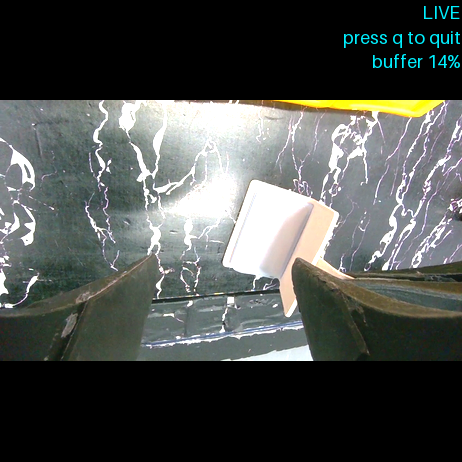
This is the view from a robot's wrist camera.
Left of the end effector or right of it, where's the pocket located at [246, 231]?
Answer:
Right.
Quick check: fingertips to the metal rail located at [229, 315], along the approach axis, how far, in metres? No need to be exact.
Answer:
0.04 m.
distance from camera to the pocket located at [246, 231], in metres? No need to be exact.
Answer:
0.27 m.
